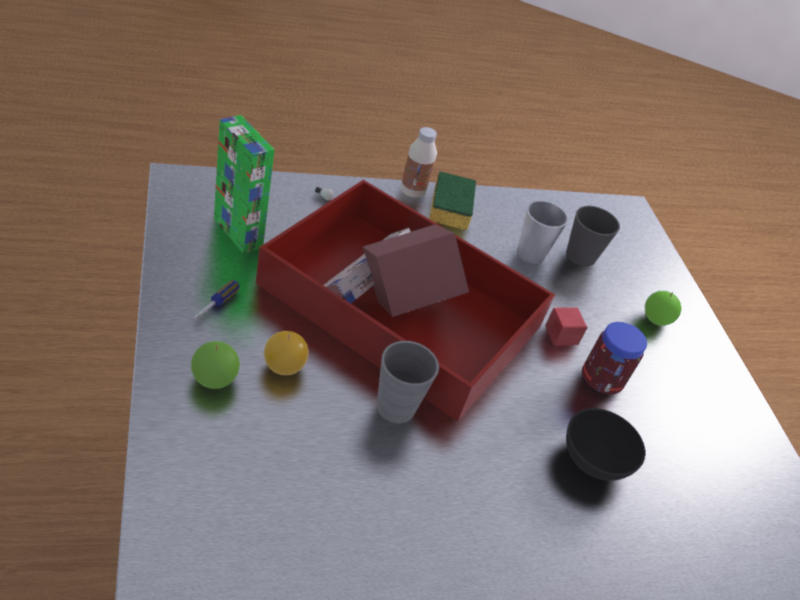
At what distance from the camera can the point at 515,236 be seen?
1.48 meters

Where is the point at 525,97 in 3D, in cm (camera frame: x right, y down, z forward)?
(49.1, -79.2, 317.2)

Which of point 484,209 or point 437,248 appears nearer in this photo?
point 437,248

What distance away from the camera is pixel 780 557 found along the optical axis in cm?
108.9

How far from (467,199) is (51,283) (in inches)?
44.15

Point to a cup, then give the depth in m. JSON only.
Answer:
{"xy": [408, 369], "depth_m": 1.124}

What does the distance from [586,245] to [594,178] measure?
151.7 cm

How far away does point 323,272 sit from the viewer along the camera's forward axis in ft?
4.26

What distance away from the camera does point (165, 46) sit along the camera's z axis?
2893 millimetres

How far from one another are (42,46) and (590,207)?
6.969ft

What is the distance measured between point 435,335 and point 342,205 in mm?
279

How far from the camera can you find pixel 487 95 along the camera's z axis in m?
3.12

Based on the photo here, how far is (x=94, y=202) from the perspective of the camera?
7.328ft

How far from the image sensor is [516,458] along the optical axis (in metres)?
1.12

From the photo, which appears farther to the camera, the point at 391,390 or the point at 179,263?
the point at 179,263

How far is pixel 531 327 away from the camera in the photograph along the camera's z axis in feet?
4.07

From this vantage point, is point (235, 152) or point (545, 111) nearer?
point (235, 152)

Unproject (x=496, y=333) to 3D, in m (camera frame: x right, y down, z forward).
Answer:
(0.152, 0.053, 1.281)
